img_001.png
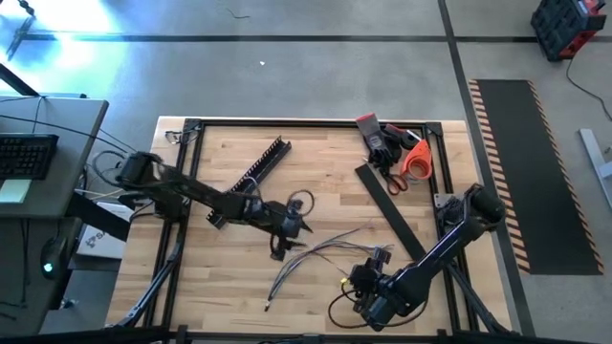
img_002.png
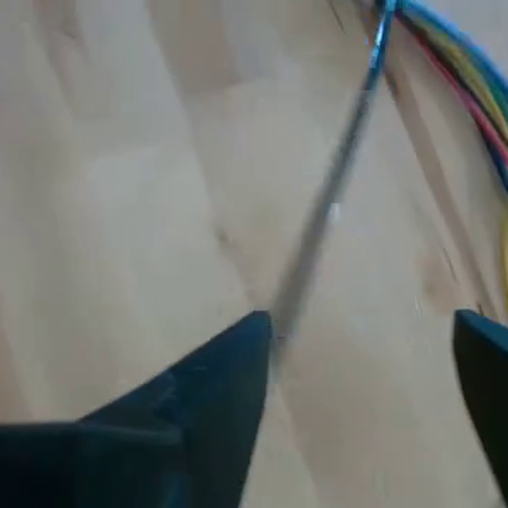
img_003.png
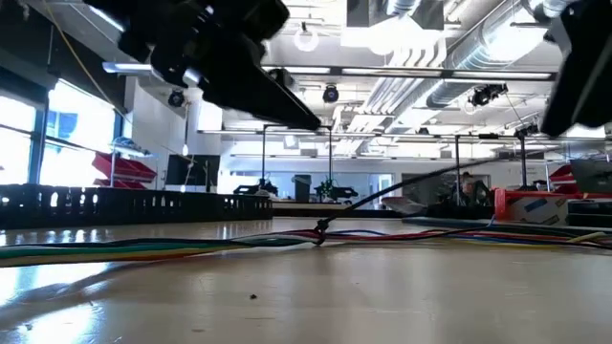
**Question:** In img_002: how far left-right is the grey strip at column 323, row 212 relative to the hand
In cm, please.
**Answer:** 1.1cm to the left.

